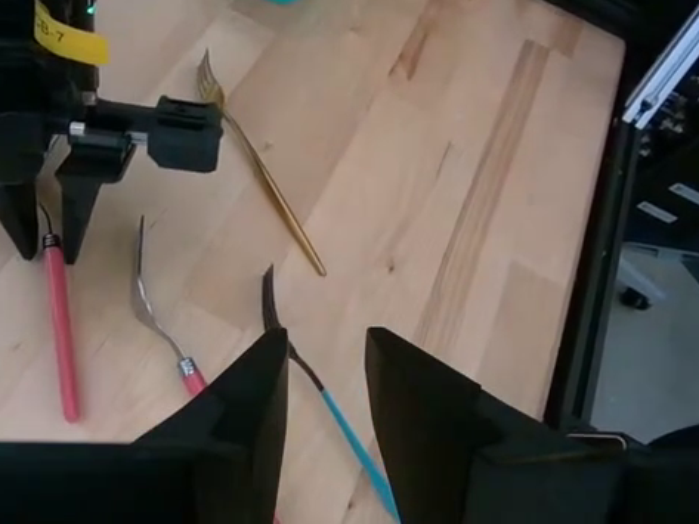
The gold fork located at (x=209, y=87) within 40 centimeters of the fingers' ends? Yes
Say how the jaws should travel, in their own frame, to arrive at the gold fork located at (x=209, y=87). Left by 6.2 centimeters / up by 5.7 centimeters / forward by 26.6 centimeters
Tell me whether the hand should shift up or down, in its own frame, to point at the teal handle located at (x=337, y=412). Down
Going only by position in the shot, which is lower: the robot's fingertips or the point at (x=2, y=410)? The point at (x=2, y=410)
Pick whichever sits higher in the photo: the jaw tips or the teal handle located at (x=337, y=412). The jaw tips
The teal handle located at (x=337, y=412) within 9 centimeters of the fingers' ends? No
